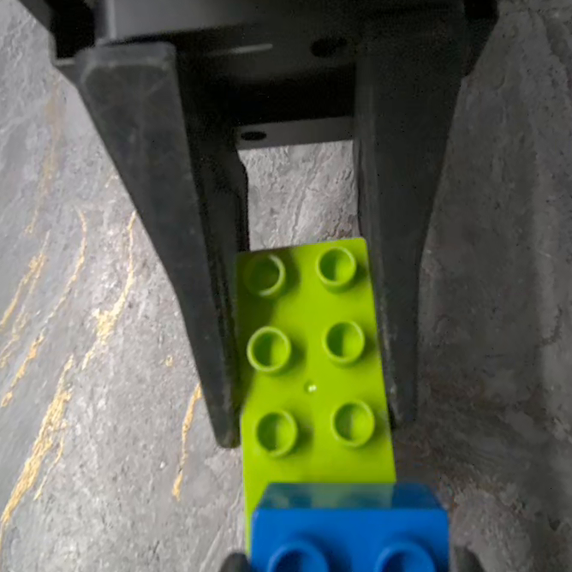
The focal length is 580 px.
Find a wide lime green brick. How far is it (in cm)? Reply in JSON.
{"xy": [306, 322], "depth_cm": 13.0}
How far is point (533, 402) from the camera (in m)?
0.23
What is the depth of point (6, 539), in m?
0.21
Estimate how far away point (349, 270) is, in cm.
13.2
